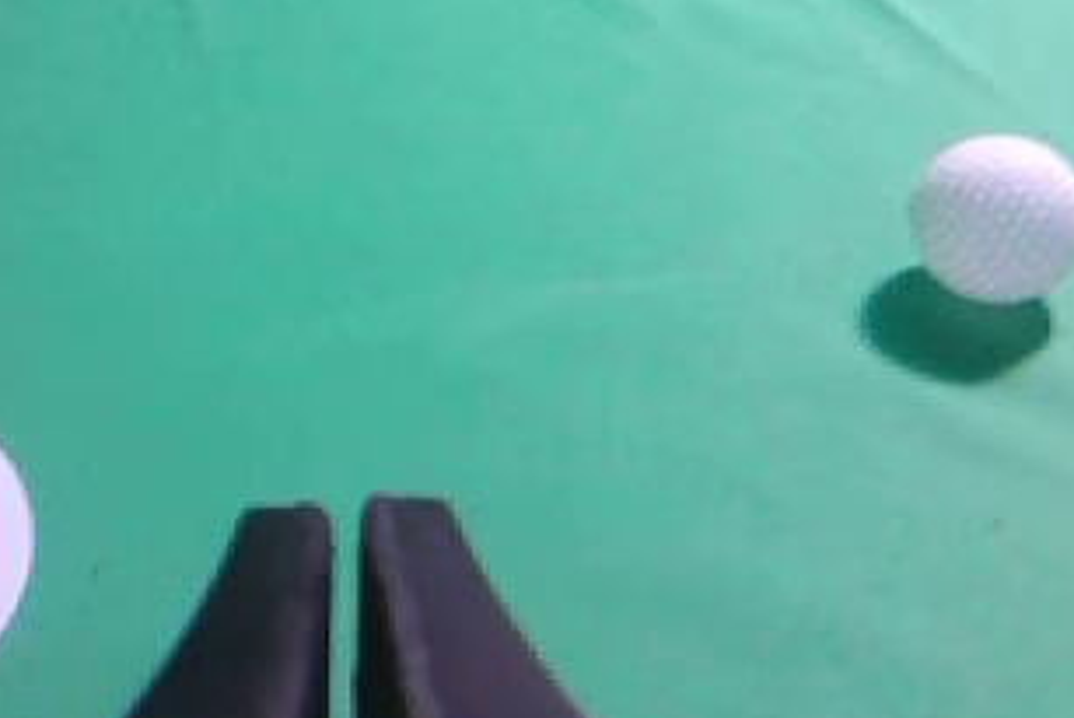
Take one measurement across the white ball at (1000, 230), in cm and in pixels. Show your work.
Real span ≈ 3.8 cm
Edge pixels: (1000, 138), (1000, 302)
Span in the image = 302 − 138 = 164 px
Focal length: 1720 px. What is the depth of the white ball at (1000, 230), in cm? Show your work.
Distance from the camera = focal length × real span ÷ span in the image = 1720 × 3.8 ÷ 164 = 39.9 cm
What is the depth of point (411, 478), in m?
0.371
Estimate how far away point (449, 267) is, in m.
0.440
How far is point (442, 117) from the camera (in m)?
0.509
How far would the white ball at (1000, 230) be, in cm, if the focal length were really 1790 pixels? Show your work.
Distance from the camera = focal length × real span ÷ span in the image = 1790 × 3.8 ÷ 164 = 41.5 cm
